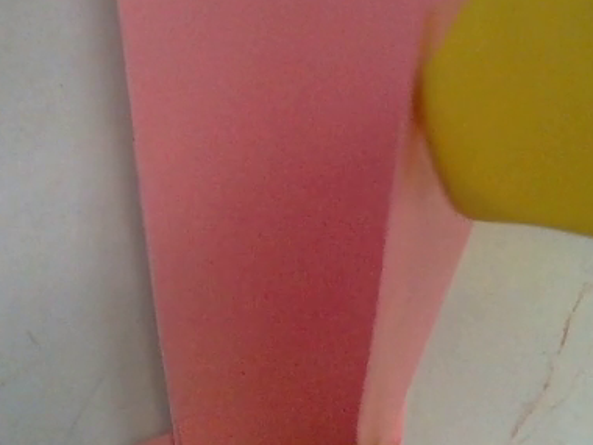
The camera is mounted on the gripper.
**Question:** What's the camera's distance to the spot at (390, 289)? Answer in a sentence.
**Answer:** Looking through the camera, the spot at (390, 289) is about 10.4 centimetres away.

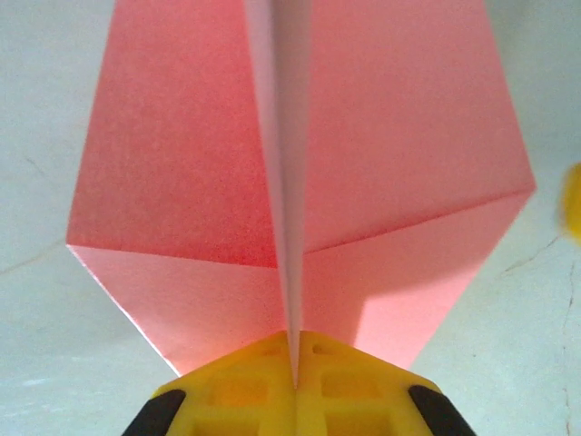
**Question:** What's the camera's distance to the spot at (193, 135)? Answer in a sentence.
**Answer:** Looking through the camera, the spot at (193, 135) is about 8.5 centimetres away.

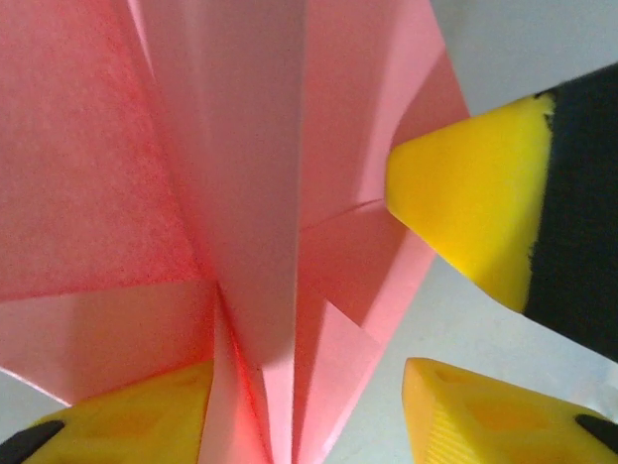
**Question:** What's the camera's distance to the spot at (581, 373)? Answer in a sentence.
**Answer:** Looking through the camera, the spot at (581, 373) is about 25.3 centimetres away.

